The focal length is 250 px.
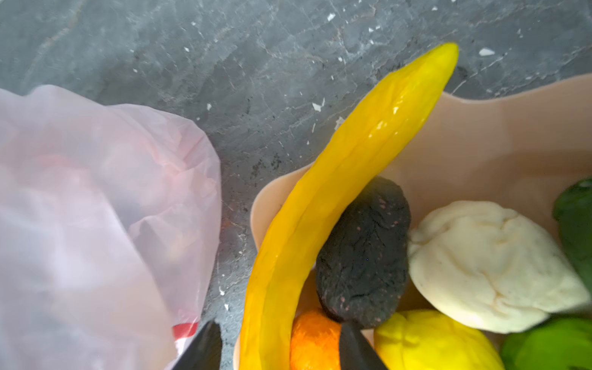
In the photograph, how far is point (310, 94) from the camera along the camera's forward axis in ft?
0.75

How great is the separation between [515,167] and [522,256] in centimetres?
5.8

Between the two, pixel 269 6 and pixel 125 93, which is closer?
pixel 269 6

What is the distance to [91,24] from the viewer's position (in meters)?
0.32

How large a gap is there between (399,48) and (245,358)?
0.768 feet

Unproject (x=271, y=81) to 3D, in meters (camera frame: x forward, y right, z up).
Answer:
(0.239, -0.025, 0.091)

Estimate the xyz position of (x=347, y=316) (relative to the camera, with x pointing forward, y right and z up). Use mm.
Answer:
(142, 28, -68)

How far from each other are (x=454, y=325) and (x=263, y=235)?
115mm

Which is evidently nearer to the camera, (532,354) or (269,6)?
(532,354)

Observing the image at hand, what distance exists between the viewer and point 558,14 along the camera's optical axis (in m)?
0.19

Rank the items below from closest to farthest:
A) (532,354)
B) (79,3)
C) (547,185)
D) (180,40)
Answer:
(532,354) → (547,185) → (180,40) → (79,3)

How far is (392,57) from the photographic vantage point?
213 millimetres

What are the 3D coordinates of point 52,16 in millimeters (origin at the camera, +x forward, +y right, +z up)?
(339, -345, 223)

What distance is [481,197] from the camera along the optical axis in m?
0.17

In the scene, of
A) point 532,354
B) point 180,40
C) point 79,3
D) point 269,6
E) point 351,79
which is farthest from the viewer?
point 79,3

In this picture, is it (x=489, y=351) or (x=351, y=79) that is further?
(x=351, y=79)

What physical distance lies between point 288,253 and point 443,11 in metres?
0.21

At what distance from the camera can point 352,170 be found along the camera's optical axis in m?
0.13

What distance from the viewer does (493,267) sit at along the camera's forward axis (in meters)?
0.13

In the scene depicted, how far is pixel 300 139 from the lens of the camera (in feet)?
0.74

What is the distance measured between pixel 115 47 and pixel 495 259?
408mm

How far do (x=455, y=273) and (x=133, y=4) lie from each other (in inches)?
15.94

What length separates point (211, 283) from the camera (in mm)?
236
